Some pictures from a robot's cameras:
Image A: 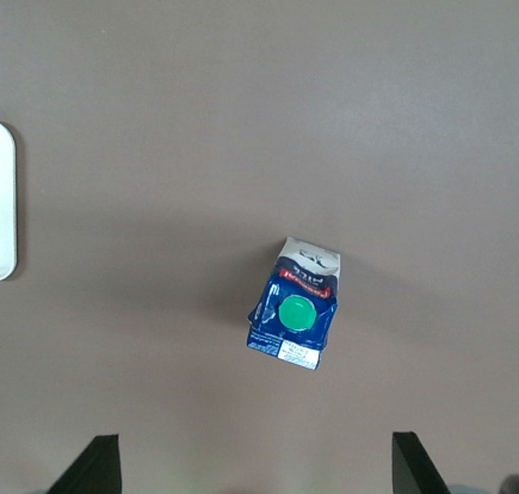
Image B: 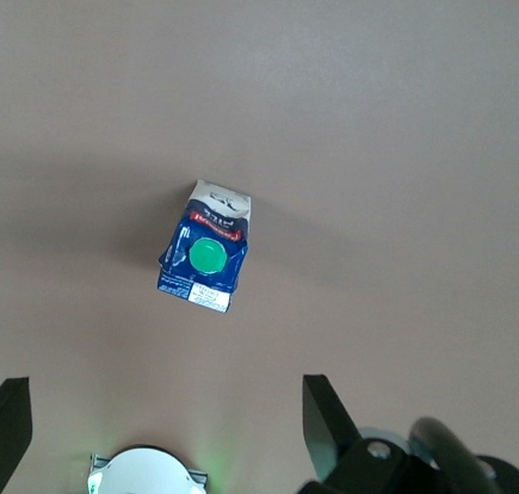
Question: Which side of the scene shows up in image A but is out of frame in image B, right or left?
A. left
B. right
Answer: A. left

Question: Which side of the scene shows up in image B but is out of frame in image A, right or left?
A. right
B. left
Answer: A. right

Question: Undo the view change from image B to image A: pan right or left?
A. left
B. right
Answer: B. right

